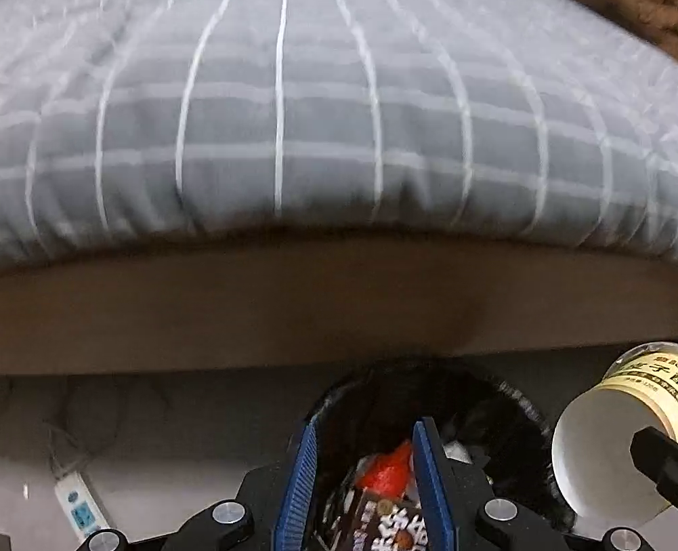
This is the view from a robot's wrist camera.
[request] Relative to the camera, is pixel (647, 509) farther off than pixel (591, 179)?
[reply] No
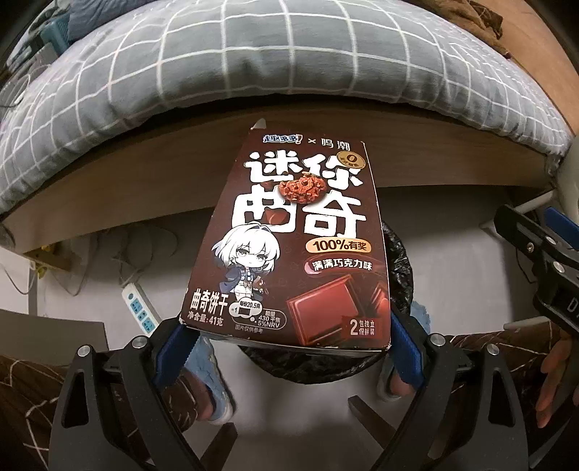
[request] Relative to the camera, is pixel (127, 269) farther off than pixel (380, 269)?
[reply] Yes
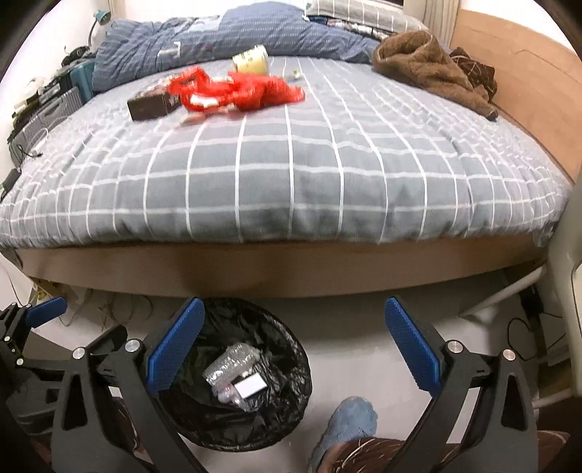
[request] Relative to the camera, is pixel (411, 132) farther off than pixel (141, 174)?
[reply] Yes
